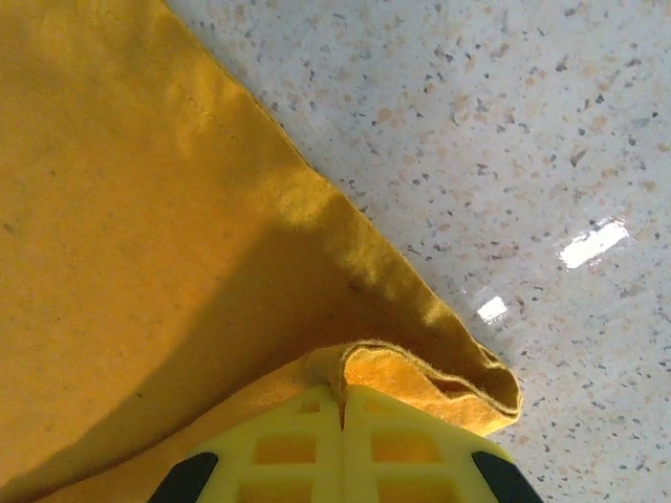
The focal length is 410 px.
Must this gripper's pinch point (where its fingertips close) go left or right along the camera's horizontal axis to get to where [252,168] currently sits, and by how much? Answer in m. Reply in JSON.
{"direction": "left", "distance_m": 0.028}

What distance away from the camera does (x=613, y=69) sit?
107 millimetres

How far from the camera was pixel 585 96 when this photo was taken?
0.362ft

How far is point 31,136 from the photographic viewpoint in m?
0.14

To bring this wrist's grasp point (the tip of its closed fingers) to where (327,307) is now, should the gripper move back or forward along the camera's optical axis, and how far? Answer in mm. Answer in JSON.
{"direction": "forward", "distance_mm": 52}

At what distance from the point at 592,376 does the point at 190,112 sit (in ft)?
0.54

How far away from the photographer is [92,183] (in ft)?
0.46

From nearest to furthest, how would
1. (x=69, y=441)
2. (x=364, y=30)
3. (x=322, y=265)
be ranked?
(x=364, y=30), (x=322, y=265), (x=69, y=441)

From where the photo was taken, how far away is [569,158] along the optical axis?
0.385 feet

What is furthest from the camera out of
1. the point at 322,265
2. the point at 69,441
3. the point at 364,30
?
the point at 69,441

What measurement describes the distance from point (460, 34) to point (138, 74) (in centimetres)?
9.4

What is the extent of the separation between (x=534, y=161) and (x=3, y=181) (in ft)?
0.58

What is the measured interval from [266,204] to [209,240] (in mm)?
26

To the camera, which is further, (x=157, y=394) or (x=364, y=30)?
(x=157, y=394)

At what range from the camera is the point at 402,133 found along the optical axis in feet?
0.40

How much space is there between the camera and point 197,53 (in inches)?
4.62

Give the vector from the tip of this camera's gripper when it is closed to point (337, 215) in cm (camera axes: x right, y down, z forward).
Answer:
(-0.1, -4.7, 3.7)

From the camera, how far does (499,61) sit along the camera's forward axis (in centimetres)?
11.0

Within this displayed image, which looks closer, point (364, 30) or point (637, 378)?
point (364, 30)

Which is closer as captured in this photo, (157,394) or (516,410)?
(516,410)

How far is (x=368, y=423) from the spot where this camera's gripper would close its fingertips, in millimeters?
22

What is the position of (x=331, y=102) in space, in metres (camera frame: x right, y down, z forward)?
(-0.002, -0.045, 0.120)

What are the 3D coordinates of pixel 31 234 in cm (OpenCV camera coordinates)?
(-11.5, -0.8, 15.2)

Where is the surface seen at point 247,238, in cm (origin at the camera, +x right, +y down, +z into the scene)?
(-3.0, -0.6, 14.0)

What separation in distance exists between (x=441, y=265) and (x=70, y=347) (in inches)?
6.09

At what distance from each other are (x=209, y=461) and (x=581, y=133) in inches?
4.78

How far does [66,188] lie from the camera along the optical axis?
0.14 m
